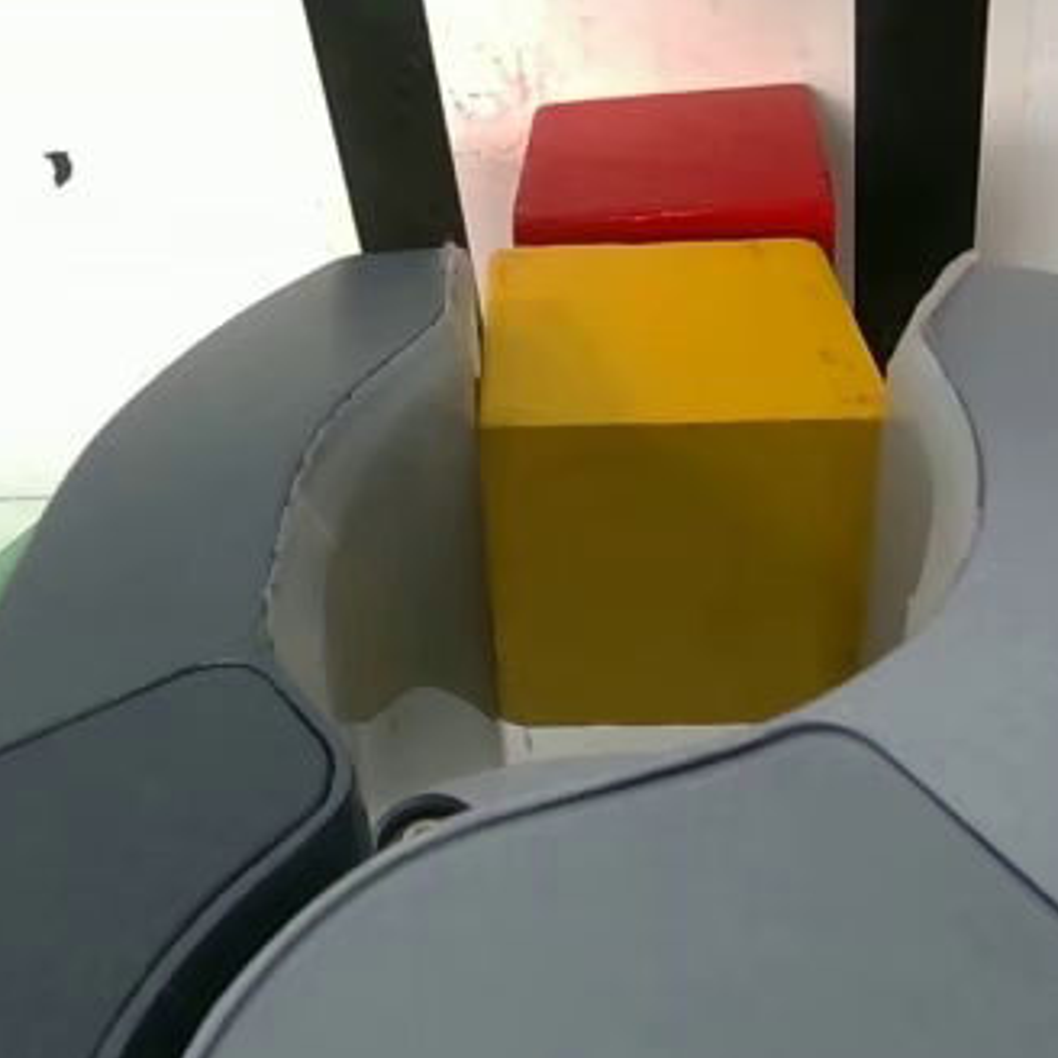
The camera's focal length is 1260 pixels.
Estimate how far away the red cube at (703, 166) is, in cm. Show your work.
Real size ≈ 4.1 cm
Edges: (525, 161), (831, 171)
Size in the image = √((831 − 525)² + (171 − 161)²) = 306 px
Depth = focal length × real size / size in the image = 1260 × 4.1 / 306 = 16.9 cm
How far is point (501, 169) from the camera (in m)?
0.199
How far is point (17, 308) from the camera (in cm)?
22.7
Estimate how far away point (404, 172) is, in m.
0.202
